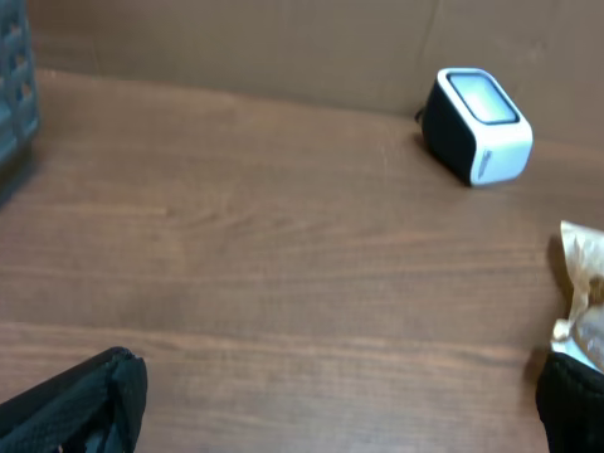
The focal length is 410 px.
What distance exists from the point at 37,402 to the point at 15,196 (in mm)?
326

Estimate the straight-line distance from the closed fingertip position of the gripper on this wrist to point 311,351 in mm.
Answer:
167

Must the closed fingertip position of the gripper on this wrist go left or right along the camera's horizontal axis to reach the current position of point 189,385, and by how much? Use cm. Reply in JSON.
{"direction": "left", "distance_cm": 6.9}

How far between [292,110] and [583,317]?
1.309 feet

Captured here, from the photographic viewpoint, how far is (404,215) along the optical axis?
38.0 centimetres

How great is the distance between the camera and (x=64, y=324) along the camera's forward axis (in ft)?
0.832

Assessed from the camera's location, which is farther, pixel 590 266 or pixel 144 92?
pixel 144 92

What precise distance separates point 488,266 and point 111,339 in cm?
28.9

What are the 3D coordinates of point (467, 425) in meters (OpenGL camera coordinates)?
(0.096, -0.116, -0.228)

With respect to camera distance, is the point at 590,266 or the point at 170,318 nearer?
the point at 170,318

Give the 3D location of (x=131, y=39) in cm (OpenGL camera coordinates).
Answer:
(-20.6, 22.7, -51.2)

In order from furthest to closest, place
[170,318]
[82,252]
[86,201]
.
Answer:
[86,201] → [82,252] → [170,318]

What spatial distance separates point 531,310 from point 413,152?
0.241m

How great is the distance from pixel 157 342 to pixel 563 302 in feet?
1.001

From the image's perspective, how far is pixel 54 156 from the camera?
385mm

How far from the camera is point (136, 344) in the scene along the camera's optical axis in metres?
0.248

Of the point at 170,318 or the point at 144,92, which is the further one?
the point at 144,92

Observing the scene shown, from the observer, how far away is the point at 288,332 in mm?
265

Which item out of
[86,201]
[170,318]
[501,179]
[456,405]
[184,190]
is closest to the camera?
[456,405]

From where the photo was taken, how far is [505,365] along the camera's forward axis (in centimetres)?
26.2

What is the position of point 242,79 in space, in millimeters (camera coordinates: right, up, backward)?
(-76, 190, -537)

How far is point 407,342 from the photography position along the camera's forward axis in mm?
269

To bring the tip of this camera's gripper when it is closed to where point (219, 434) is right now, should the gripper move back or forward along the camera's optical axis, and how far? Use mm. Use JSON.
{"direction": "forward", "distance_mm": 118}

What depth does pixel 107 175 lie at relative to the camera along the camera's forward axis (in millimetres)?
373

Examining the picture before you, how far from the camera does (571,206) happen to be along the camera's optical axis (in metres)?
0.435

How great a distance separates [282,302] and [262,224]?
8.4 centimetres

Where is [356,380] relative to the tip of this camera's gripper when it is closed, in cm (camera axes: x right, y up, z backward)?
(2.6, -5.9, -14.9)
